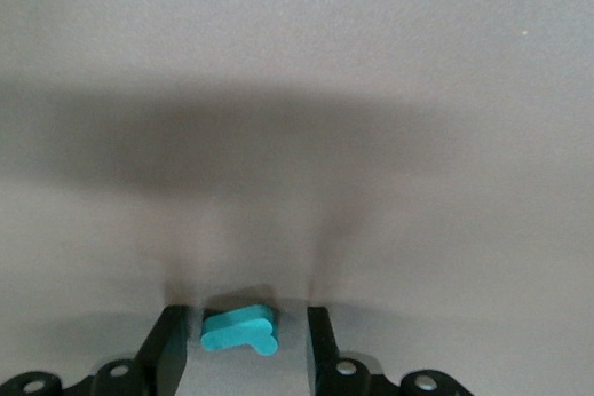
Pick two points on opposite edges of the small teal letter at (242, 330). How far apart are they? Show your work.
Real span ≈ 2.4 cm
Edge pixels: (203, 330), (276, 330)
Span in the image = 276 - 203 = 73 px
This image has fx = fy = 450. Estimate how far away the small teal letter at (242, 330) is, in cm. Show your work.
Distance from the camera = focal length × real span / span in the image = 450 × 2.4 / 73 = 14.8 cm
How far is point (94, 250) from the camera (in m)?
0.143
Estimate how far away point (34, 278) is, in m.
0.144
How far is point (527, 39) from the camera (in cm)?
13.3
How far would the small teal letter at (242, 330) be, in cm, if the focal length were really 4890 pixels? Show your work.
Distance from the camera = focal length × real span / span in the image = 4890 × 2.4 / 73 = 160.8 cm
